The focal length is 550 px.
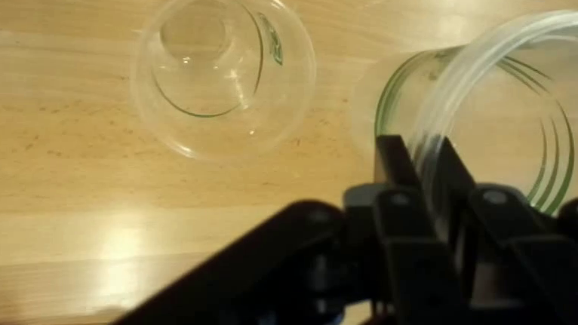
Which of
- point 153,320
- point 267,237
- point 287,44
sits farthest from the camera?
point 287,44

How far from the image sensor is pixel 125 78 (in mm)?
382

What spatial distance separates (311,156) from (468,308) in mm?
367

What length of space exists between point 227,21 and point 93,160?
0.444 ft

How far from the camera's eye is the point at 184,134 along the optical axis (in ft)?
1.347

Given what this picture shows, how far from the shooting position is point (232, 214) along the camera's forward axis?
453 millimetres

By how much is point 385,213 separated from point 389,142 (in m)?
0.045

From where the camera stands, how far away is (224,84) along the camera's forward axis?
0.402 meters

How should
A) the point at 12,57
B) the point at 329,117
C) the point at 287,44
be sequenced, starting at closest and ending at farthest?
the point at 12,57
the point at 287,44
the point at 329,117

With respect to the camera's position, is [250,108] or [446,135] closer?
[446,135]

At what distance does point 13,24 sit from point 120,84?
0.231ft

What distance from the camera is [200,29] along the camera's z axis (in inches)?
15.00

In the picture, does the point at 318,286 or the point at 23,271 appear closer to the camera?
the point at 318,286

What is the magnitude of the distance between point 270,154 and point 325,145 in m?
0.046

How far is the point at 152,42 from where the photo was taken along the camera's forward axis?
0.376 metres

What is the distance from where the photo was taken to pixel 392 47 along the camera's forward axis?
427 millimetres

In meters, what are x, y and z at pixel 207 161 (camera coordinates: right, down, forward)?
(-0.061, -0.001, 0.425)

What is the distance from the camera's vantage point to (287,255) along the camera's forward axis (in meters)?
0.106

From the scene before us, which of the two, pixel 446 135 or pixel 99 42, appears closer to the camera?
pixel 446 135

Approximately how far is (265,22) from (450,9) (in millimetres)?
149

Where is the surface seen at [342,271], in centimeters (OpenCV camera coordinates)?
(1.2, 2.4, 12.1)

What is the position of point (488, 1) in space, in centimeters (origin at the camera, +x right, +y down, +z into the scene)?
(16.0, -13.0, 43.3)

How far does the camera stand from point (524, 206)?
12.3cm
